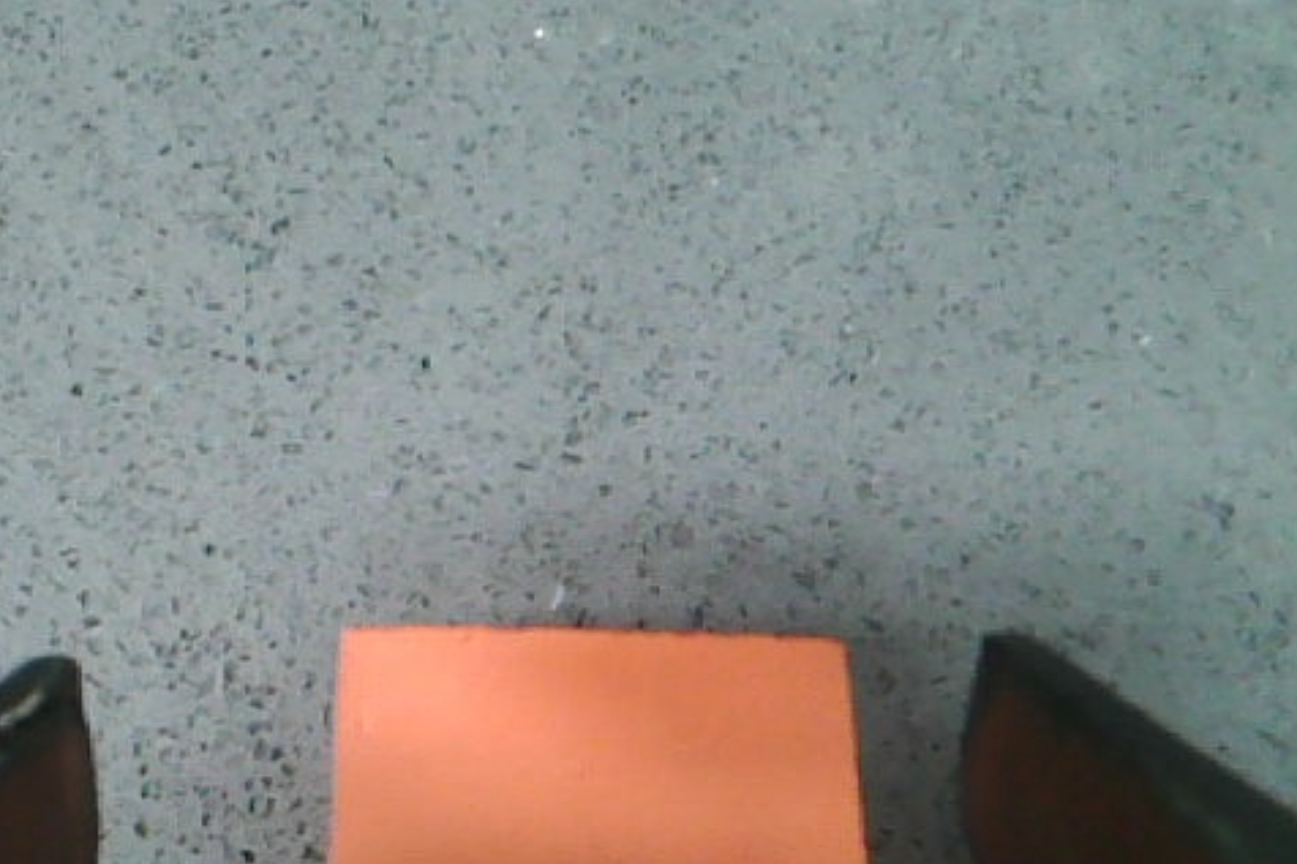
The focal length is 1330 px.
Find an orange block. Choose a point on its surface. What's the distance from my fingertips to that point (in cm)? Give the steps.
Where the fingertips would meet: at (552, 745), depth ≈ 11.7 cm
Orange block: at (598, 862), depth ≈ 14.6 cm
Ahead = object depth - fingertip depth = 14.6 - 11.7 = 2.9 cm
Right of the fingertips ≈ 0.5 cm
Down from the fingertips ≈ 2.1 cm
Straight-line distance = sqrt(ahead^2 + right^2 + down^2) = sqrt(2.9^2 + 0.5^2 + 2.1^2) = 3.6 cm
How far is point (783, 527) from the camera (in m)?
0.239
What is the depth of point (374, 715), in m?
0.152
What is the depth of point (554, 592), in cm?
23.0
